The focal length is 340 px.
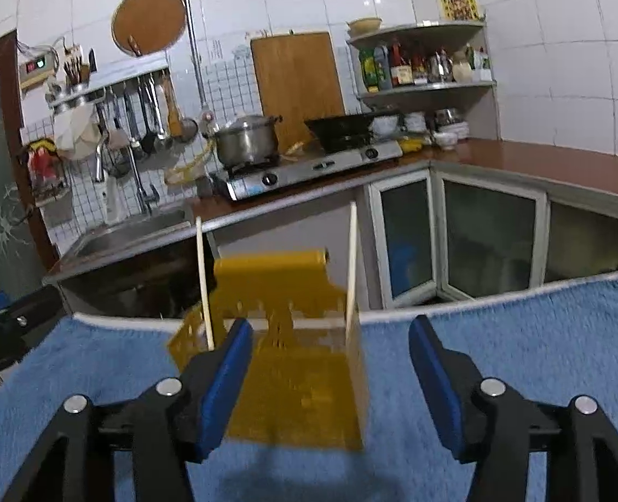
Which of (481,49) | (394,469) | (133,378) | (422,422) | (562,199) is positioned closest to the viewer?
(394,469)

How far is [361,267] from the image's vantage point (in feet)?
4.61

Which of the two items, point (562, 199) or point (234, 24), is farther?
point (234, 24)

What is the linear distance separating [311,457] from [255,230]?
941 mm

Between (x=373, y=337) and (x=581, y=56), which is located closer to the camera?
(x=373, y=337)

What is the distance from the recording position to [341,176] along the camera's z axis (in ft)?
4.03

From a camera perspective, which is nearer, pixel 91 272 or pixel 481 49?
pixel 91 272

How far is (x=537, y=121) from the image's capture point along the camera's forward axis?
1241 mm

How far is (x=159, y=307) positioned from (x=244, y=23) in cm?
139.4

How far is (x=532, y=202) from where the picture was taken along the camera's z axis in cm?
88.3

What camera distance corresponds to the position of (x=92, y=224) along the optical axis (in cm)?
137.9

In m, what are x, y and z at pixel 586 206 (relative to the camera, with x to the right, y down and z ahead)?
(0.766, -0.113, 0.694)

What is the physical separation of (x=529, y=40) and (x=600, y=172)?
782 millimetres

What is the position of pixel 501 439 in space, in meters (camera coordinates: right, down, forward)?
(0.040, 0.041, 0.055)

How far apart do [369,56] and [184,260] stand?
1.38 meters

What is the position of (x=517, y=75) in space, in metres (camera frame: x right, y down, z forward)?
(0.998, -0.840, 1.231)

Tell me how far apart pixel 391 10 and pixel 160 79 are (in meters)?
1.39

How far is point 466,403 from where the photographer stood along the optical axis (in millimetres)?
71

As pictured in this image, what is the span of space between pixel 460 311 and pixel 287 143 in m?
1.37

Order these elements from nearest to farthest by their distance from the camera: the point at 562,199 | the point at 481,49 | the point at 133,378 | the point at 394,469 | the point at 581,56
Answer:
the point at 394,469
the point at 133,378
the point at 562,199
the point at 581,56
the point at 481,49

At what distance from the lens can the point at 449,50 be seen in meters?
1.47

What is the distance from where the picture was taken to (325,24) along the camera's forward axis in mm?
1501

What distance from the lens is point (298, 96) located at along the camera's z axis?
5.098 ft
